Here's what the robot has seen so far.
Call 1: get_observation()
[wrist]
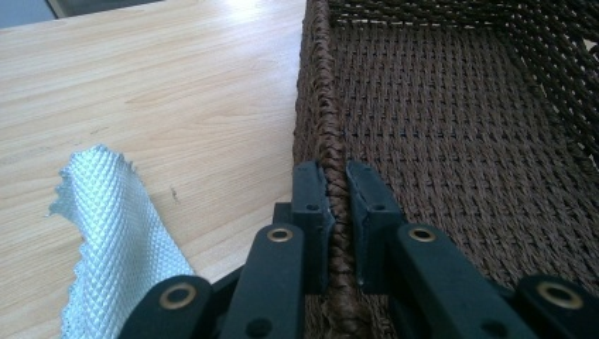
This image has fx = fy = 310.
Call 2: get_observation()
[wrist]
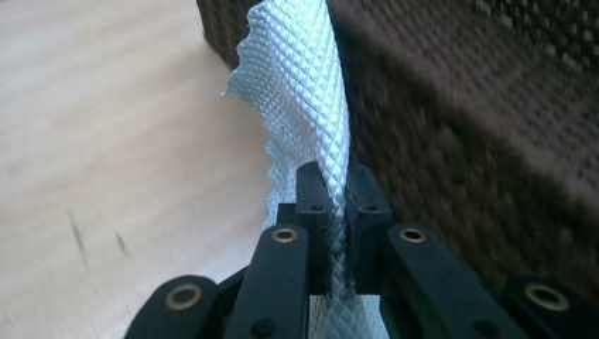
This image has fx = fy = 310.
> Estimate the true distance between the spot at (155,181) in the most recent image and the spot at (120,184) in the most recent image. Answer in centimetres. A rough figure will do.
Going straight from the spot at (155,181) in the most recent image to the spot at (120,184) in the most recent image covers 2 centimeters.
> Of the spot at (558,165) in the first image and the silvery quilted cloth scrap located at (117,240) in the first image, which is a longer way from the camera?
Of the spot at (558,165) in the first image and the silvery quilted cloth scrap located at (117,240) in the first image, the one farther from the camera is the spot at (558,165) in the first image.
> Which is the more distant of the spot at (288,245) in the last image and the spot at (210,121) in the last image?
Checking the spot at (288,245) in the last image against the spot at (210,121) in the last image, the farther from the camera turns out to be the spot at (210,121) in the last image.
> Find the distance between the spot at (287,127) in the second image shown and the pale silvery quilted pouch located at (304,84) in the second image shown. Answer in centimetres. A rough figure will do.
distance from the spot at (287,127) in the second image shown to the pale silvery quilted pouch located at (304,84) in the second image shown is roughly 4 centimeters
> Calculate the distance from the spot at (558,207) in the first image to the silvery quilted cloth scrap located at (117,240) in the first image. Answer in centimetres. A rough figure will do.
The straight-line distance between the spot at (558,207) in the first image and the silvery quilted cloth scrap located at (117,240) in the first image is 29 centimeters.
